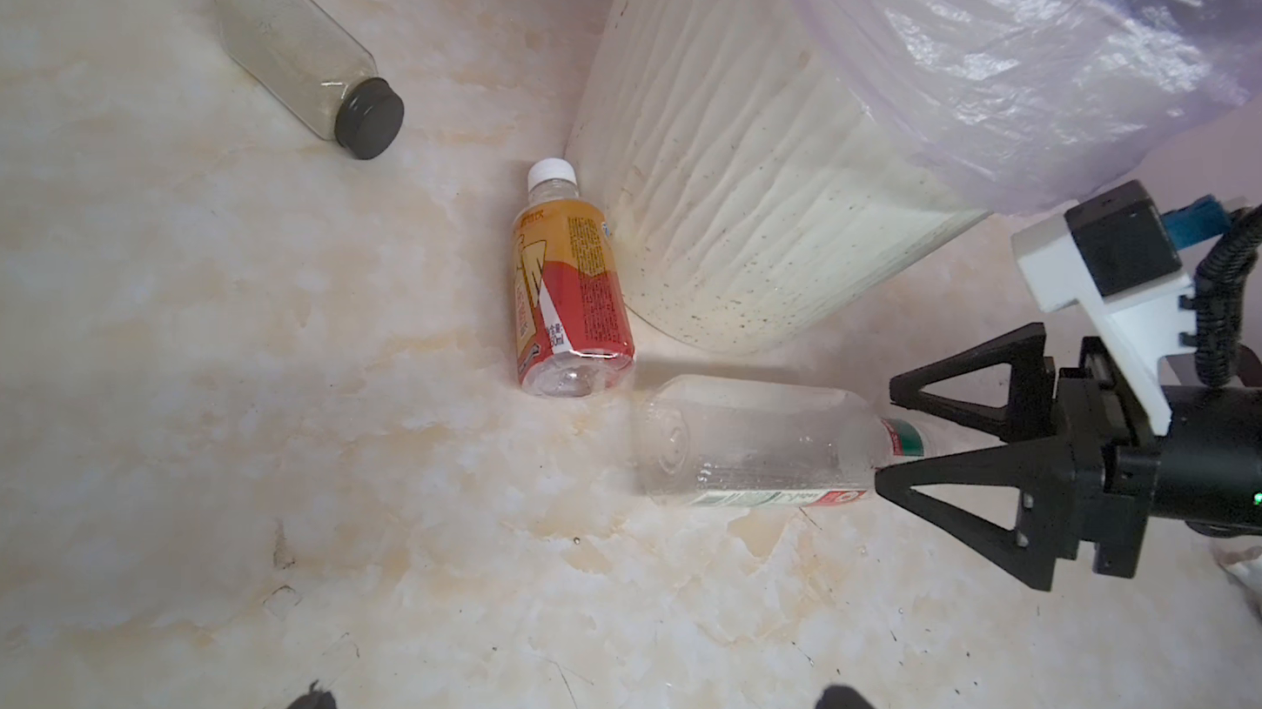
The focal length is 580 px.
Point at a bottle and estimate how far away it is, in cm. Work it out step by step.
Position in the image: (292, 47)
Edge pixels: (274, 94), (338, 24)
Apparent span = √((338 − 274)² + (94 − 24)²) = 95 px
Actual span ≈ 5.2 cm
Distance from the camera = focal length × actual span ÷ apparent span = 580 × 5.2 ÷ 95 = 31.7 cm
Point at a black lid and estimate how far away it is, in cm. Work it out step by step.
Position in the image: (373, 109)
Edge pixels: (346, 147), (392, 89)
Apparent span = √((392 − 346)² + (147 − 89)²) = 74 px
Actual span ≈ 4.0 cm
Distance from the camera = focal length × actual span ÷ apparent span = 580 × 4.0 ÷ 74 = 31.4 cm
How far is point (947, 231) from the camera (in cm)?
26.0
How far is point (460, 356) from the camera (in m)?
0.326
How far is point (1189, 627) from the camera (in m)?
0.442
